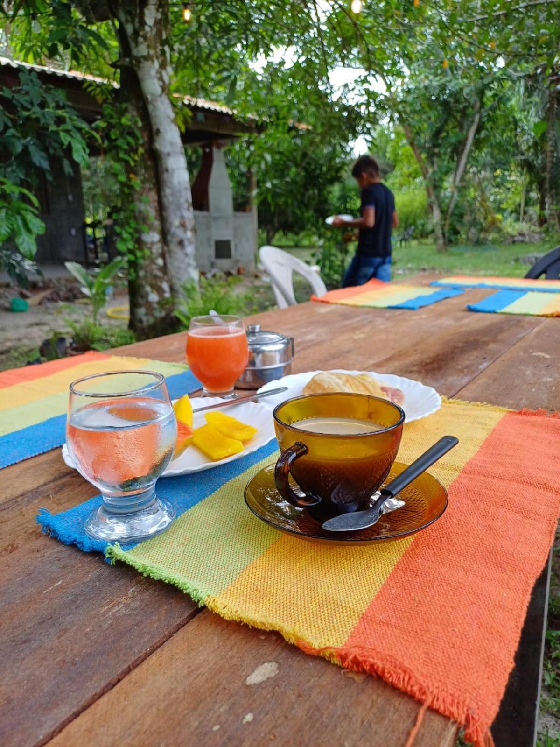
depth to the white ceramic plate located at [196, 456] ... 62.2 cm
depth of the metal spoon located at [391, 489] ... 49.6 cm
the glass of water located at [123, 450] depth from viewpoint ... 50.9 cm
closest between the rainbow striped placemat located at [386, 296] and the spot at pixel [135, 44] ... the rainbow striped placemat located at [386, 296]
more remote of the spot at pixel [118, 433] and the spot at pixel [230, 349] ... the spot at pixel [230, 349]
